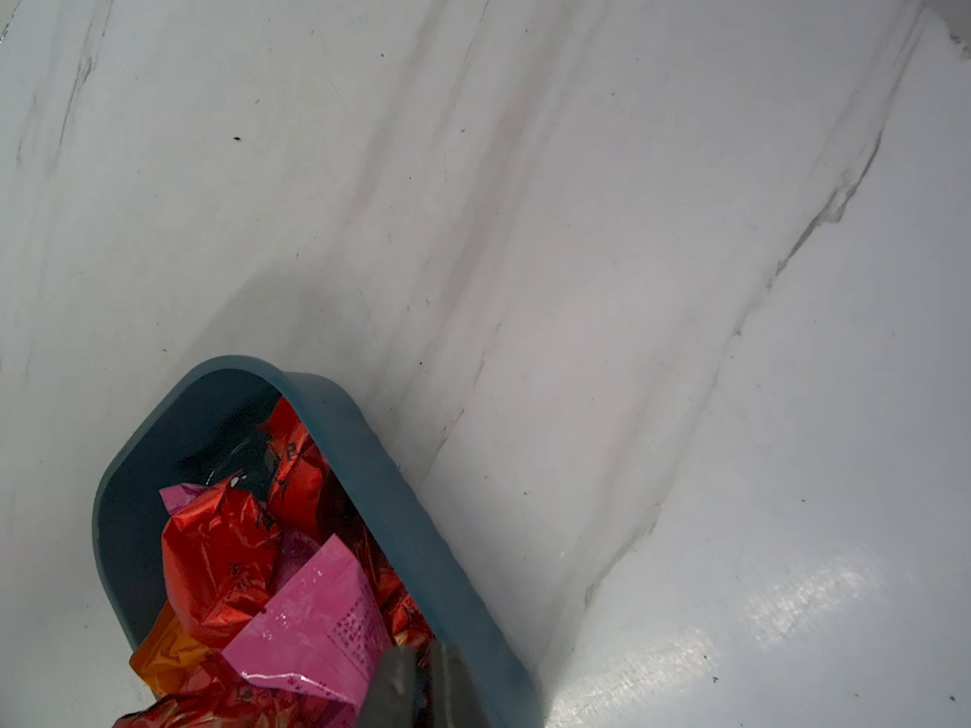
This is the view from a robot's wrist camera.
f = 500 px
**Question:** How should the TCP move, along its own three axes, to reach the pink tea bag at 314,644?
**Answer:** Left: 4.2 cm, down: 7.3 cm and forward: 6.3 cm.

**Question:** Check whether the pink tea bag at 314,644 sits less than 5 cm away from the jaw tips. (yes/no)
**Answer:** No.

